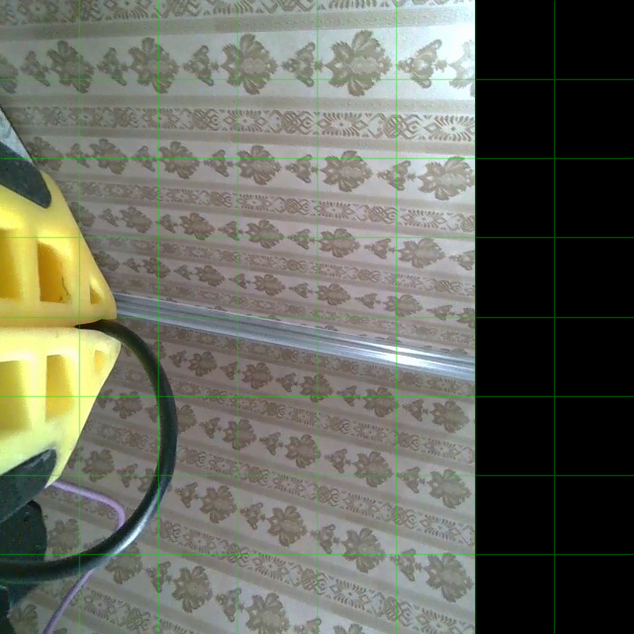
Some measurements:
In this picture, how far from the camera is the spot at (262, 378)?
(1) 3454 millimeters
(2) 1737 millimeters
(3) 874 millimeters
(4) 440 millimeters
(3)
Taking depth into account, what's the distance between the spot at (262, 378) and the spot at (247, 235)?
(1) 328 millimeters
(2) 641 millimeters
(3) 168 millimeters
(1)
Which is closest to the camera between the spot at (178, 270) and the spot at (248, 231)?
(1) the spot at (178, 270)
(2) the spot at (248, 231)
(2)
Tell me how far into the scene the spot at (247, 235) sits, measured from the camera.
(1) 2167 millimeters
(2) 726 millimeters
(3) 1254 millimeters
(2)
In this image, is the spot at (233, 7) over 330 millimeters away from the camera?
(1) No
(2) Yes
(2)
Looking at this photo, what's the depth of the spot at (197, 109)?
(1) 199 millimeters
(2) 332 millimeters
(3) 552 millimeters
(3)
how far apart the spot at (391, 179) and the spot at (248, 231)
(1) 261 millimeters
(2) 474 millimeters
(1)
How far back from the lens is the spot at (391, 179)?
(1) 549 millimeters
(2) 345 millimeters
(1)
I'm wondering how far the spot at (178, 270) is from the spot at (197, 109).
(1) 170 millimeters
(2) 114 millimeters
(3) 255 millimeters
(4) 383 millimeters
(4)
